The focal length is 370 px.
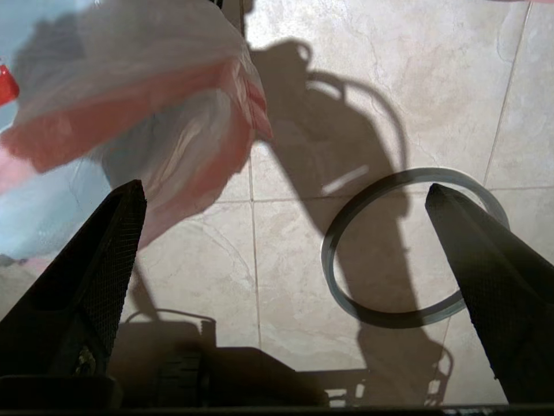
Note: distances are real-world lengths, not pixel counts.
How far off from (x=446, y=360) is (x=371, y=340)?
0.146m

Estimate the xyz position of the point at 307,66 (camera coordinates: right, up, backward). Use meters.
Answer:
(0.033, 0.156, -0.413)

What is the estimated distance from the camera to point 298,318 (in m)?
0.579

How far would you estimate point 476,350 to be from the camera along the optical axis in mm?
639

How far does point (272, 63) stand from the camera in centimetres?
41.0

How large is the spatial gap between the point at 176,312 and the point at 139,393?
0.198 metres

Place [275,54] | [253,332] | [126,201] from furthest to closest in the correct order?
[253,332]
[275,54]
[126,201]

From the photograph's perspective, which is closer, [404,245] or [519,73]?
[519,73]

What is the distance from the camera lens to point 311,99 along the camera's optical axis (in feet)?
1.409

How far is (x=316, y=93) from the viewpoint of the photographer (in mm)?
427

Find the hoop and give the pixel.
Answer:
[397,319]

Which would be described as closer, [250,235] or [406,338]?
[250,235]

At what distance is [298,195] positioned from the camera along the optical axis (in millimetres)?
484

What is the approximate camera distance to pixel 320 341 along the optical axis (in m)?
0.606

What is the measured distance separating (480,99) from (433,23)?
106 mm

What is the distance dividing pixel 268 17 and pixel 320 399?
0.623 meters

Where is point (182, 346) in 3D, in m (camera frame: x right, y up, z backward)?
(-0.153, -0.224, -0.593)

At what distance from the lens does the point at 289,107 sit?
434 millimetres
